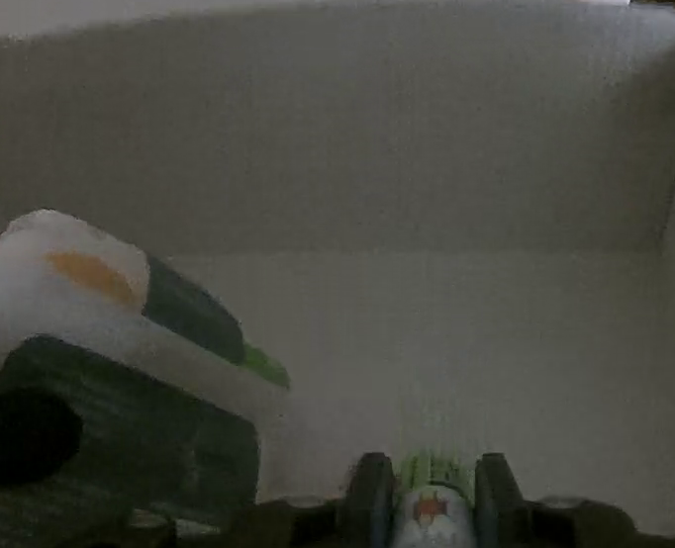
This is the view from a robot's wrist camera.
Work out how far the point at 173,178 is from the camera's viewpoint.
(A) 7.9 centimetres
(B) 12.0 centimetres
(C) 27.6 centimetres
(D) 18.2 centimetres
(C)

Estimate, in the real 3D scene, the distance from the box at 353,137 to the point at 275,340.
(A) 5.5 centimetres
(B) 11.5 centimetres
(C) 16.7 centimetres
(D) 8.0 centimetres
(D)

How far away from the viewer does the box at 353,137 sit?
(A) 12.1 centimetres
(B) 25.4 centimetres
(C) 111.5 centimetres
(D) 53.3 centimetres
(B)

The point at 137,480 or the point at 195,106: which one is farther away from the camera?
(A) the point at 195,106
(B) the point at 137,480
(A)

